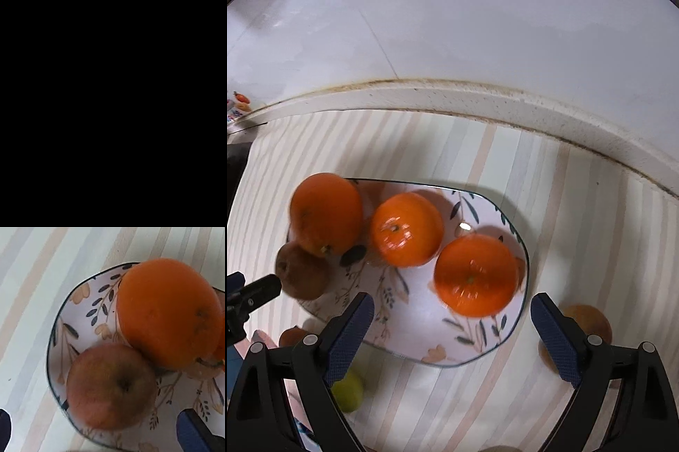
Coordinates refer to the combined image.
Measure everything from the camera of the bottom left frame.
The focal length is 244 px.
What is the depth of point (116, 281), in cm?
20.3
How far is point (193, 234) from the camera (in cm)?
23.7
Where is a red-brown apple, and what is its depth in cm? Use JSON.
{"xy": [111, 387], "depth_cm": 14.4}
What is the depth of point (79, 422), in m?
0.180
